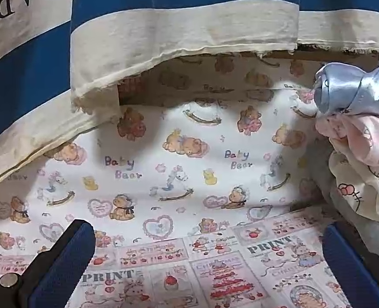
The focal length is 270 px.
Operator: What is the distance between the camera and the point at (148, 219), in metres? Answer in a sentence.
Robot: Along the camera's viewing axis, the point at (148, 219) is 0.304 metres out.
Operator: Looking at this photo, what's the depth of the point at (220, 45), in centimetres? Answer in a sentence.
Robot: The point at (220, 45) sits 21.1 centimetres from the camera.
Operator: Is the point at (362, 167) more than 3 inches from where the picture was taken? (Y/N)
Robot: Y
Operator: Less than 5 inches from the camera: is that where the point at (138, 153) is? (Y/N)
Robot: N
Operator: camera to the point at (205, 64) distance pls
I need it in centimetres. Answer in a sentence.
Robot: In this image, the depth of the point at (205, 64) is roughly 37.3 centimetres.
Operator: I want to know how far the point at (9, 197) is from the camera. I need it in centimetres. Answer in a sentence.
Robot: The point at (9, 197) has a depth from the camera of 26.2 centimetres.
